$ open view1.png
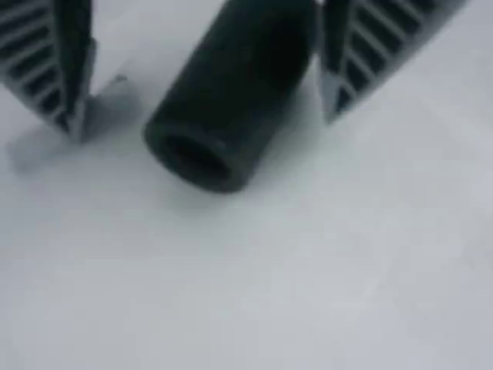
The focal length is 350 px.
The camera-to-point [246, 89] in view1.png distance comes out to 0.093 m.
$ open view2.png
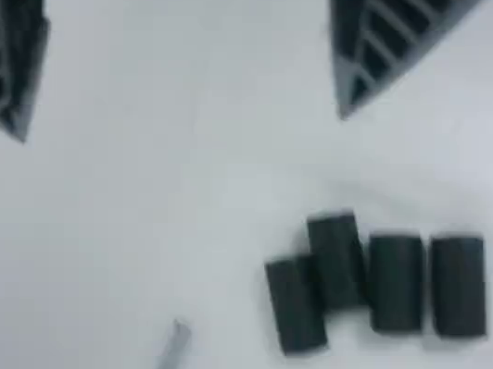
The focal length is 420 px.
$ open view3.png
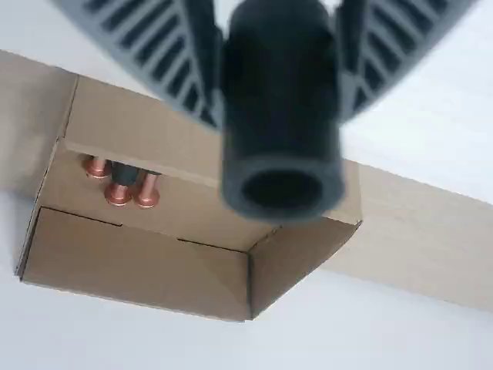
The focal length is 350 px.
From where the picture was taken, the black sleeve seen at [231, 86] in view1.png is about 0.091 m away.
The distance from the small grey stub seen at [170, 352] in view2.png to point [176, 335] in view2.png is 0.013 m.
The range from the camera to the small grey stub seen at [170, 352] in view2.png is 0.294 m.
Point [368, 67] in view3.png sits 0.086 m from the camera.
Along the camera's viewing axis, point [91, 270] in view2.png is 0.298 m out.
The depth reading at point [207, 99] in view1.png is 0.090 m.
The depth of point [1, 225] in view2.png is 0.298 m.
